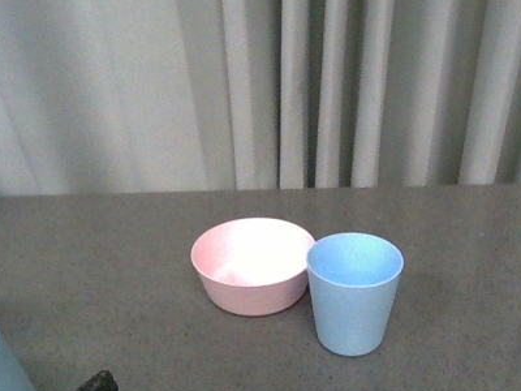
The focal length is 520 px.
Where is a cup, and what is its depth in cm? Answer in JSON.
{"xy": [354, 267], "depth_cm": 45.6}
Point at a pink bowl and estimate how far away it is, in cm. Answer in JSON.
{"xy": [250, 261], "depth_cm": 55.0}
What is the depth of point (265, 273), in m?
0.540
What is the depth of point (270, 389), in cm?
40.8
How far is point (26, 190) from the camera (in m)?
0.726
